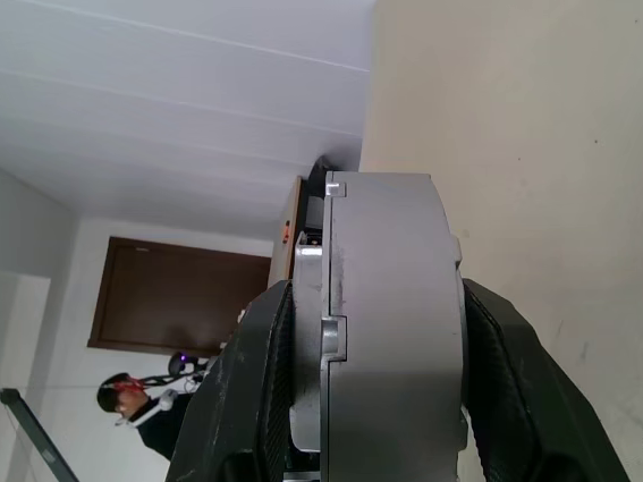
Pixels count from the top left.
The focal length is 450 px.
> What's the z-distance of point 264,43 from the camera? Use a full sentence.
The distance from the camera to point 264,43 is 854 mm.
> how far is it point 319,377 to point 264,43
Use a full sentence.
distance from point 319,377 to point 264,43 is roughly 880 mm
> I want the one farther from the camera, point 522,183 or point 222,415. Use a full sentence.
Out of point 522,183 and point 222,415, the one further from the camera is point 522,183.
